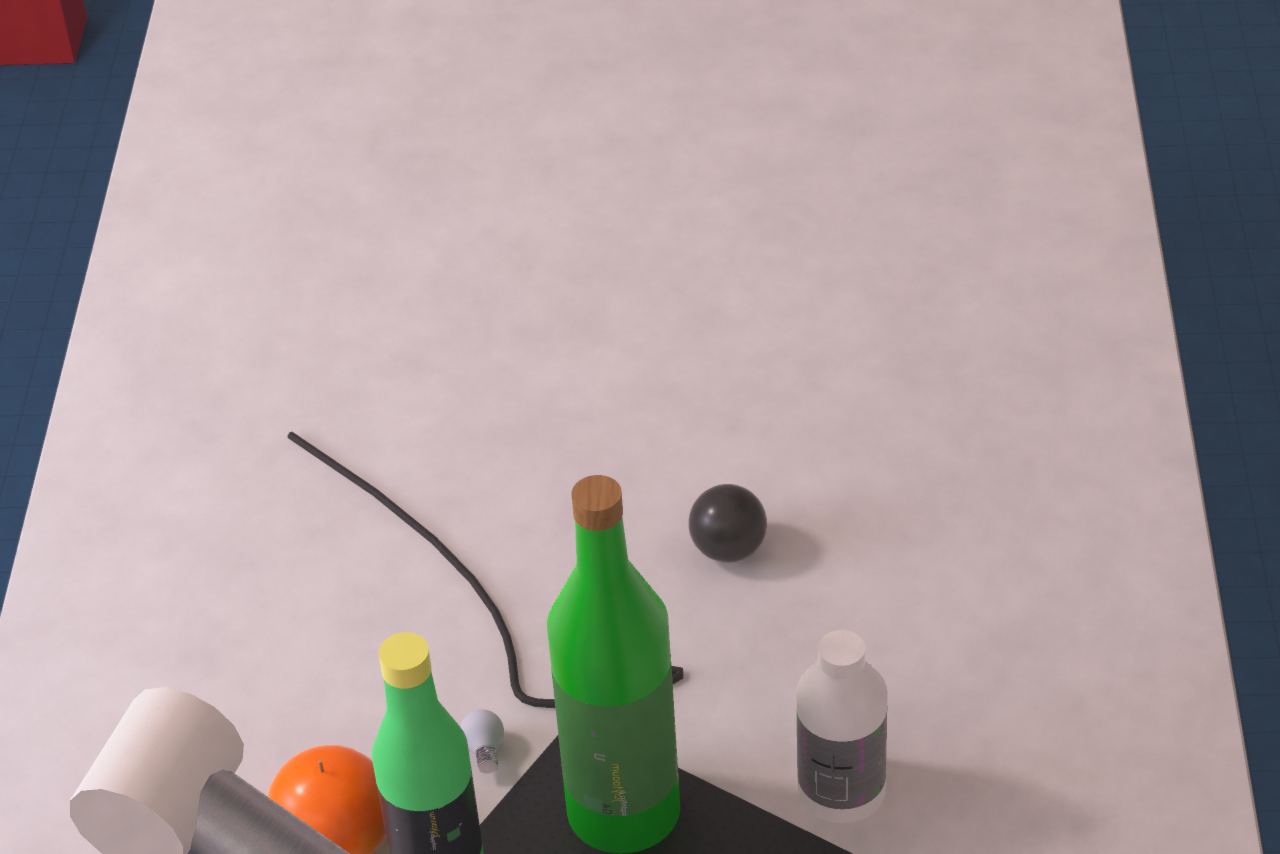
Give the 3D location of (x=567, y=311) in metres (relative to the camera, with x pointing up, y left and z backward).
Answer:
(0.092, 0.058, -2.239)

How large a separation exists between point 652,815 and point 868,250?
0.619m

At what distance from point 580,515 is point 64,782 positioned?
0.477m

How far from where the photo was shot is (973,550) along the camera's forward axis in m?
2.031

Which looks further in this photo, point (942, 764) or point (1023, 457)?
point (1023, 457)

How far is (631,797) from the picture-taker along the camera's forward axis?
5.943ft

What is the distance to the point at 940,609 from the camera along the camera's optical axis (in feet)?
6.535

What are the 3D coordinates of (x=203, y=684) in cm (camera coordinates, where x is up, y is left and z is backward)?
(-18.1, 30.7, -197.6)

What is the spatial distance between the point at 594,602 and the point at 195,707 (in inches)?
19.18

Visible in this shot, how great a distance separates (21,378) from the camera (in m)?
3.299

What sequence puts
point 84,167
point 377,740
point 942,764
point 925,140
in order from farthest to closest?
1. point 84,167
2. point 925,140
3. point 942,764
4. point 377,740

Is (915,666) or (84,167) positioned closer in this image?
(915,666)

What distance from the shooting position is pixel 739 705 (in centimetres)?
193.8

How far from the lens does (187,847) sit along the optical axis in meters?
1.235

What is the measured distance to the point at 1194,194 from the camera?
3432mm

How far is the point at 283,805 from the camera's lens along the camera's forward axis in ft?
5.944

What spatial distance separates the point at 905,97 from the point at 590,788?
2.745 feet
